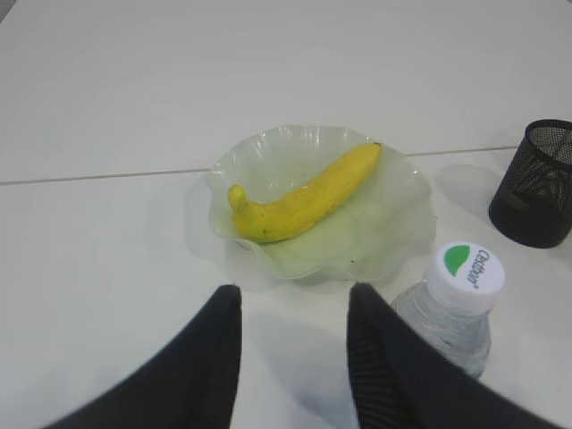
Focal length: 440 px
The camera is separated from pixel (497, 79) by 0.725 m.
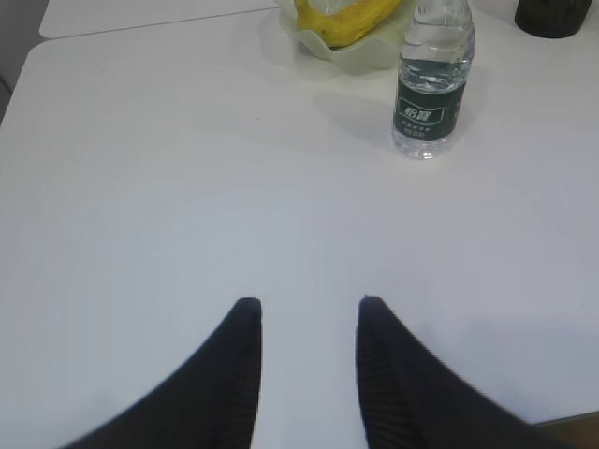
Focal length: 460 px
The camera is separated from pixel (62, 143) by 0.505 m.
